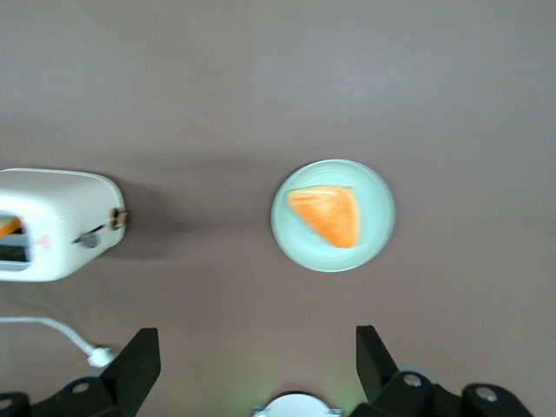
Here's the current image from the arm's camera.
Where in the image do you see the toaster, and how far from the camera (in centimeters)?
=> (52,218), 44cm
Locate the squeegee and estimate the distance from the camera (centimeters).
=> Squeegee not visible.
